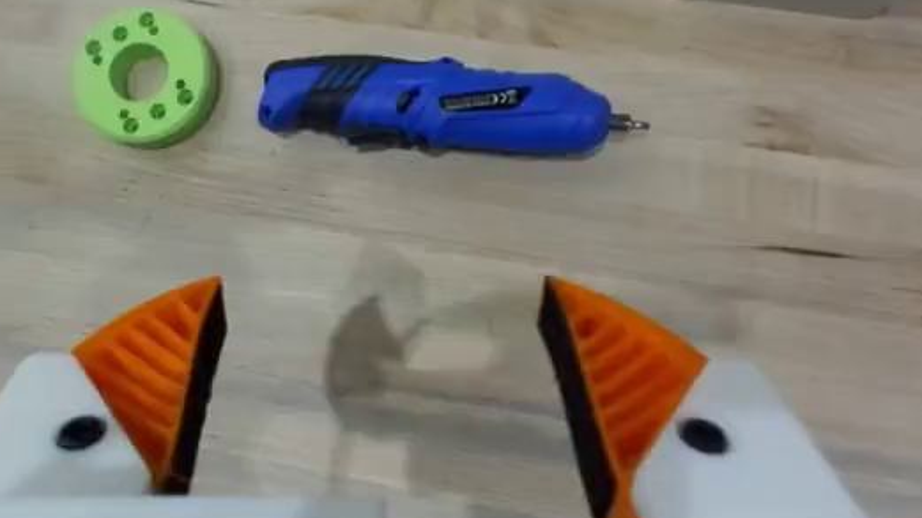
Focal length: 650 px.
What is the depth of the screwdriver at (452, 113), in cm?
36.7
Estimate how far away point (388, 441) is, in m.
0.39
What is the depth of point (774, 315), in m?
0.38
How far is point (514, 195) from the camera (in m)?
0.40
